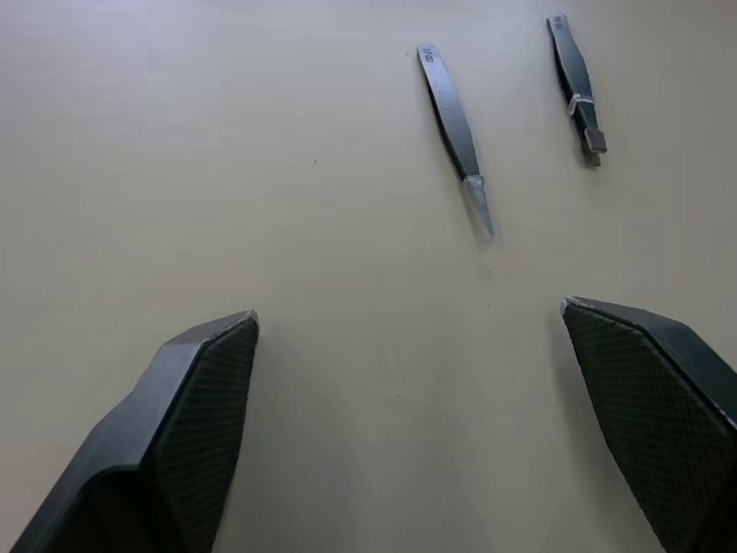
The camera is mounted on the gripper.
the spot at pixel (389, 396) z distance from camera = 0.096 meters.
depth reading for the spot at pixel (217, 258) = 0.109 meters.
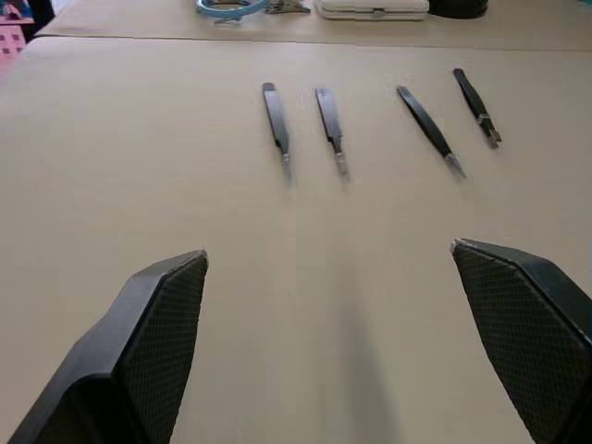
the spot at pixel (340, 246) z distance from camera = 0.199 meters.
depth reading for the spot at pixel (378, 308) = 0.174 meters.
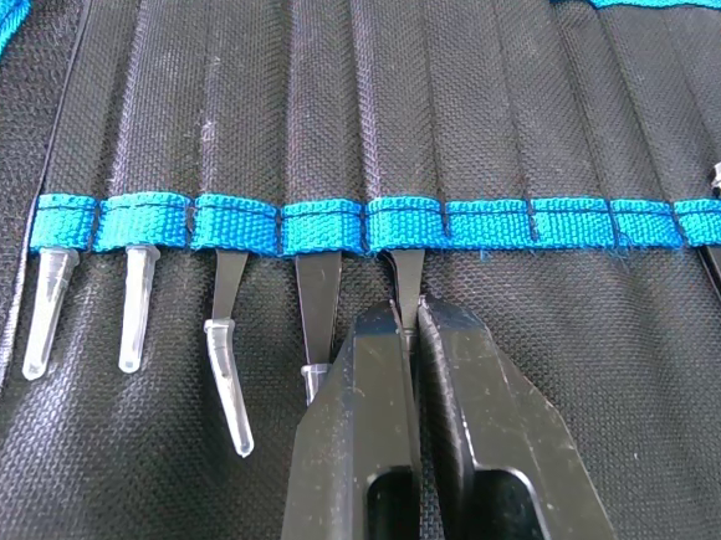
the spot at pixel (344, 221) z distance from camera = 0.105 meters.
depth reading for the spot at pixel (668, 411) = 0.101 meters.
